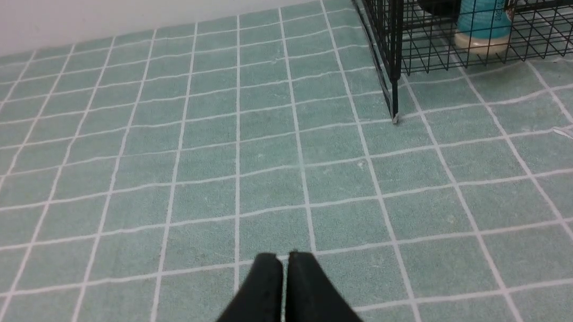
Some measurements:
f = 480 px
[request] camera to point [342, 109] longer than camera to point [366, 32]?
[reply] No
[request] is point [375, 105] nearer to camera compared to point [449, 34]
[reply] Yes
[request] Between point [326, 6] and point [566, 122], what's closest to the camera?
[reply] Point [326, 6] and point [566, 122] differ in depth, and the closer of them is point [566, 122].
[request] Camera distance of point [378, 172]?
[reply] The distance between the lens and point [378, 172] is 330 millimeters.
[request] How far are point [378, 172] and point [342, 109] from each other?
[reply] The Euclidean distance from point [378, 172] to point [342, 109] measures 80 millimeters.
